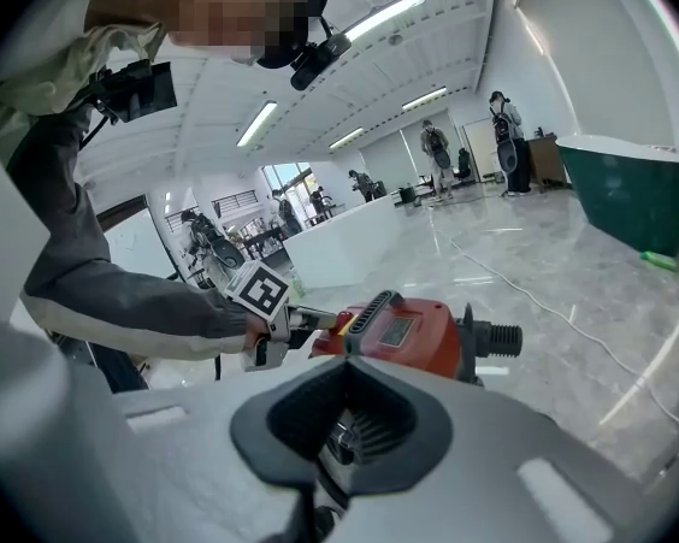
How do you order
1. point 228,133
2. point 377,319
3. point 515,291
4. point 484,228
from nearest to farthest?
1. point 377,319
2. point 515,291
3. point 484,228
4. point 228,133

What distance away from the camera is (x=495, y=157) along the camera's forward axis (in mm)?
3157

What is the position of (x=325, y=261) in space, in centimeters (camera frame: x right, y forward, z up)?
(-12.6, 162.0, 8.7)

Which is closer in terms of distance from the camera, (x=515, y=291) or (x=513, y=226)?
(x=515, y=291)

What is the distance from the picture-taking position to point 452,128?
4240 millimetres

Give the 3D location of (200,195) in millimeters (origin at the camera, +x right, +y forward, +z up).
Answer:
(-2955, 3119, 1574)

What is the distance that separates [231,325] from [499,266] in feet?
4.28

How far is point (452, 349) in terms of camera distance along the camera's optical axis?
21.1 centimetres

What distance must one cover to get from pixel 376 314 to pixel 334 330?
0.407 ft

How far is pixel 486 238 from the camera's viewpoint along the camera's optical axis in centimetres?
124.0

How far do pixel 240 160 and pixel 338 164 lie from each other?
3.34m

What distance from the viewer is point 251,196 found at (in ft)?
18.73

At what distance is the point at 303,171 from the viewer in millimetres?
5474

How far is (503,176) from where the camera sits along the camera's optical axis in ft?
10.19

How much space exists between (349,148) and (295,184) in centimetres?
225.5

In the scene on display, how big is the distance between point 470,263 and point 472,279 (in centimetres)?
22.6

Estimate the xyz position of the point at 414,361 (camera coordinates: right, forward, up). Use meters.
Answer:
(0.092, 0.200, -0.113)

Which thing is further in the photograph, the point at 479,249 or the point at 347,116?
the point at 347,116

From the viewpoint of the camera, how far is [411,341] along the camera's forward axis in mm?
230

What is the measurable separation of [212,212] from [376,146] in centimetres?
558.7

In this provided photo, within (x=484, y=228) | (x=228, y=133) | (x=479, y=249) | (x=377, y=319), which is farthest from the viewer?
(x=228, y=133)

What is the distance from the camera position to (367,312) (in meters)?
0.27
